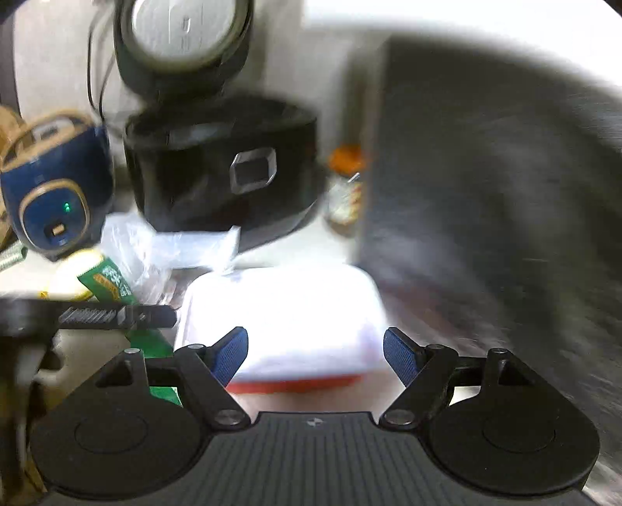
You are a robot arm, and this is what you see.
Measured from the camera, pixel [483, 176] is 16.0 cm away.
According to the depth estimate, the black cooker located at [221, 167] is 28.1 cm from the camera.
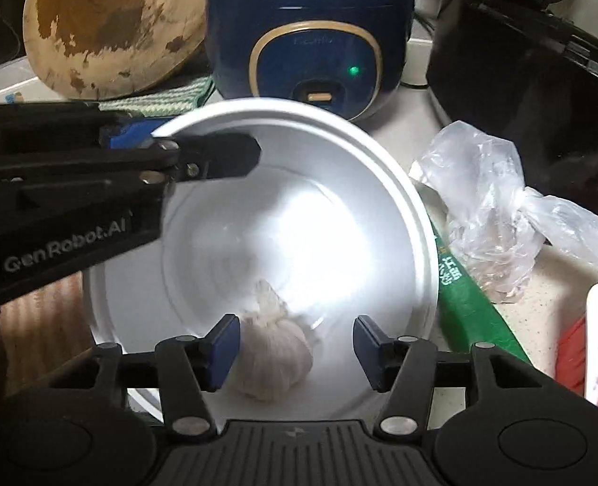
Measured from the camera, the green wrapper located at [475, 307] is 19.6 cm away.
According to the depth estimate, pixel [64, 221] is 6.4 cm from the camera.
